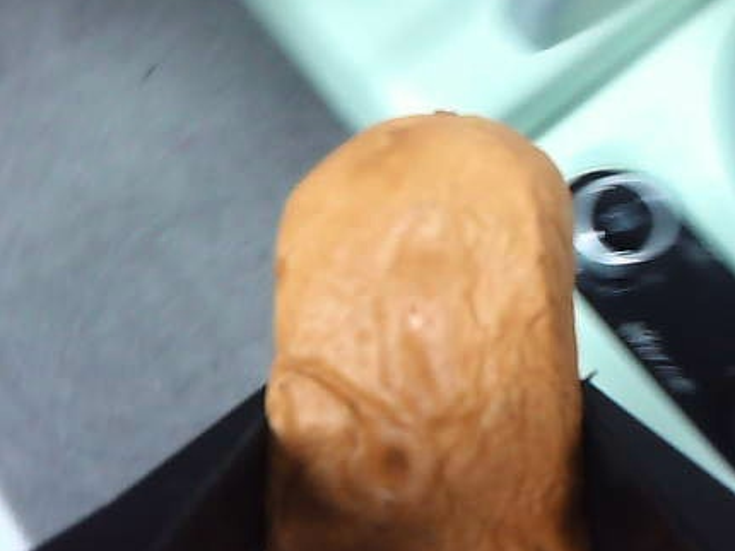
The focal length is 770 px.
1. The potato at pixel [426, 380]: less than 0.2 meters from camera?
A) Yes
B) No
A
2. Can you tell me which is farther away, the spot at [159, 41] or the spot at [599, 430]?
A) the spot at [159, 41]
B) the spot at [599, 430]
A
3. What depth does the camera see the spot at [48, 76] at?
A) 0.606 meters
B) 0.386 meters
B
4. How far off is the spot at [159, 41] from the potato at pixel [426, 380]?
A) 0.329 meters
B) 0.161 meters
A
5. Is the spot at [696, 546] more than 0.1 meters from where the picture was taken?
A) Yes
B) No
B
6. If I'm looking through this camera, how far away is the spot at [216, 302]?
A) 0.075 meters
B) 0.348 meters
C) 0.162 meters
B
